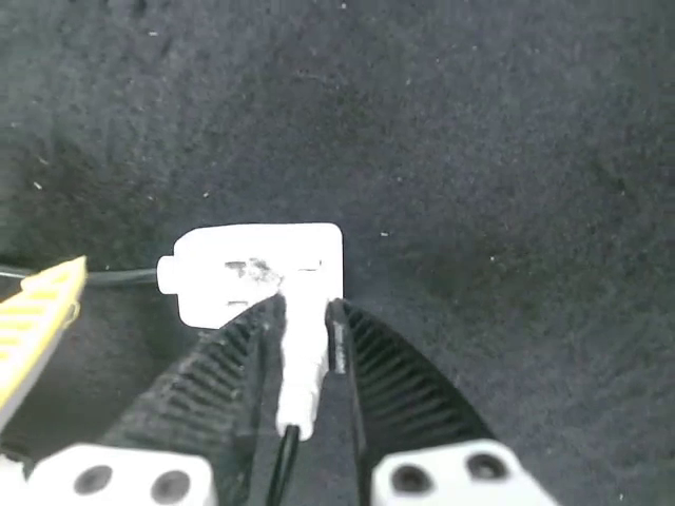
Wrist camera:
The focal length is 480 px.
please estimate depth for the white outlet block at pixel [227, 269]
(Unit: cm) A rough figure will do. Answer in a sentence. The white outlet block at pixel [227, 269] appears at a camera distance of 14 cm.
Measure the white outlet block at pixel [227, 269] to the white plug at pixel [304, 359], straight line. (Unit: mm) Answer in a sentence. distance from the white outlet block at pixel [227, 269] to the white plug at pixel [304, 359] is roughly 37 mm
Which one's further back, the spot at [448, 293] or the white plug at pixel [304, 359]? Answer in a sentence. Of the pair the spot at [448, 293] and the white plug at pixel [304, 359], the one farther out is the spot at [448, 293].
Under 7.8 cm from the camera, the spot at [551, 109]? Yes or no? no
